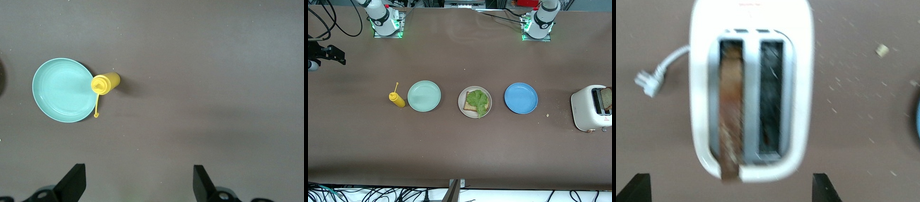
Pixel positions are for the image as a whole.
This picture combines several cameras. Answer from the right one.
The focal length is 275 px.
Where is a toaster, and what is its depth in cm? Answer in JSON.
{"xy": [751, 9], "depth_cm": 26.6}
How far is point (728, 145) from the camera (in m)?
0.22
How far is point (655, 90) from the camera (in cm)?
42.7
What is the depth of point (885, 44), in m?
0.44
